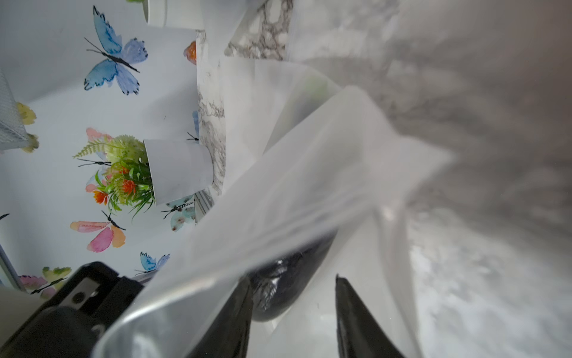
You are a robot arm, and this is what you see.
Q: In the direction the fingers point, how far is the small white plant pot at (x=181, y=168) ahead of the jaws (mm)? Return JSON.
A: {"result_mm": 295}
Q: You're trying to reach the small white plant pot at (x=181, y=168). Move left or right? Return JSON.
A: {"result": "left"}
